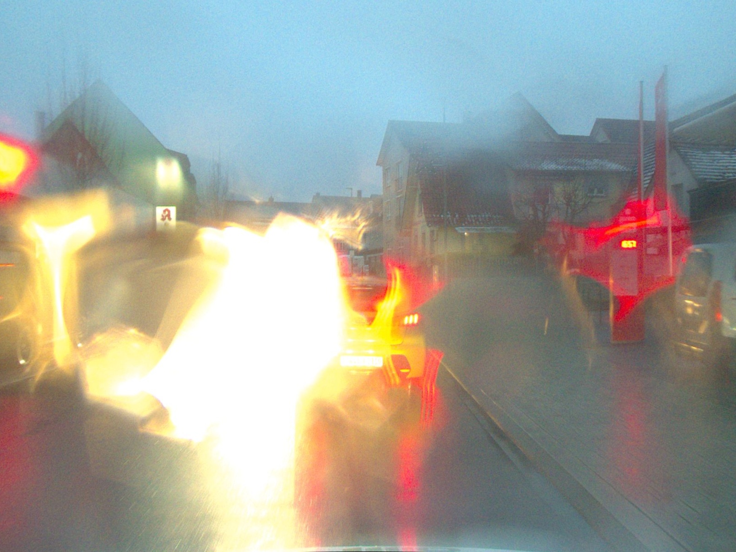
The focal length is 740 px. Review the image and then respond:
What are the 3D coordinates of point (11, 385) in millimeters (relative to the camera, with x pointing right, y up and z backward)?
(-5212, -1523, -10835)

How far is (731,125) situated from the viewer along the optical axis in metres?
18.9

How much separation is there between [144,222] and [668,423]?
106 ft

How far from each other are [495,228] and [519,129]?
51.0ft

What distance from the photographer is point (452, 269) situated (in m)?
30.8

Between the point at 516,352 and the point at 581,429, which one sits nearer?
the point at 581,429

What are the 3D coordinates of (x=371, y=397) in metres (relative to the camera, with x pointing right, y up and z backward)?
(0.04, -1.35, -8.69)

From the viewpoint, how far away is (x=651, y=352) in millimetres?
12800

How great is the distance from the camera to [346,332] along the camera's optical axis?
879cm

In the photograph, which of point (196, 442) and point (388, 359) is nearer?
point (196, 442)

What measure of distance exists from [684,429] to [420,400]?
9.81ft

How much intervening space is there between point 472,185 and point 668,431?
125 ft

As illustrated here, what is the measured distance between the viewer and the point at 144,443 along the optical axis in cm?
665

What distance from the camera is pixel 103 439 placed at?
21.9ft

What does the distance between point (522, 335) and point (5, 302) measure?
34.2ft

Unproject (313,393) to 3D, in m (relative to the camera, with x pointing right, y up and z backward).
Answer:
(-0.64, -1.31, -8.73)

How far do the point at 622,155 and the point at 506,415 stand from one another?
42447 millimetres

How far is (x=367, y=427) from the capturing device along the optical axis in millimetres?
8642

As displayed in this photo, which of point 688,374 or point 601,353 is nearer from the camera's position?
point 688,374

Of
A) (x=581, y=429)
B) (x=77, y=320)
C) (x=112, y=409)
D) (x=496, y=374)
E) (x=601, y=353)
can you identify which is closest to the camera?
(x=581, y=429)

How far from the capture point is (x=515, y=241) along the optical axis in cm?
4279

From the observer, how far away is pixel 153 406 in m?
8.23

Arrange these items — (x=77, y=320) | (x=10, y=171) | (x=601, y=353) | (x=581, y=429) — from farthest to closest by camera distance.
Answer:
(x=10, y=171) > (x=77, y=320) > (x=601, y=353) > (x=581, y=429)
